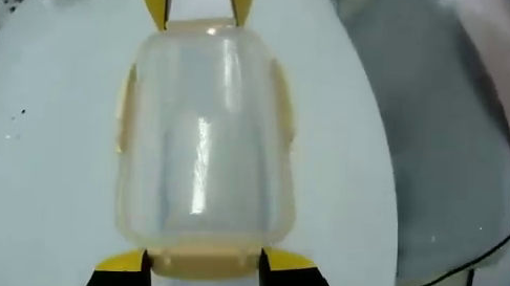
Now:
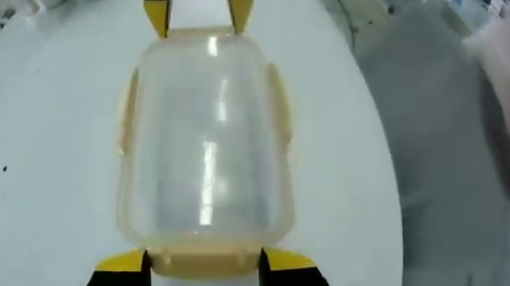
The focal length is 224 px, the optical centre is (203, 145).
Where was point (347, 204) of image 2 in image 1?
[331, 127]
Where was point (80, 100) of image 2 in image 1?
[97, 49]
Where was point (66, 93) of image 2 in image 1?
[84, 46]
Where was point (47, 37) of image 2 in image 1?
[65, 8]
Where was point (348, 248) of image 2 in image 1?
[335, 166]
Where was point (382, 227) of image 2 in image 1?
[368, 154]
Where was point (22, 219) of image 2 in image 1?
[34, 149]
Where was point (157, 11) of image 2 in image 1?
moved
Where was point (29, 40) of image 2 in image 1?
[47, 12]
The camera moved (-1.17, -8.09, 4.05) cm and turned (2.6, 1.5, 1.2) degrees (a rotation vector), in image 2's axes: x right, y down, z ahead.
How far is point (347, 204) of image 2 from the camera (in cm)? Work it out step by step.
Same point in image 1: (331, 127)
Lens distortion: too large to triangulate
Depth by eye: about 20.5 cm
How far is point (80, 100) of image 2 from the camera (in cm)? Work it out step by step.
Same point in image 1: (97, 49)
Lens distortion: too large to triangulate
Depth by eye: about 30.1 cm
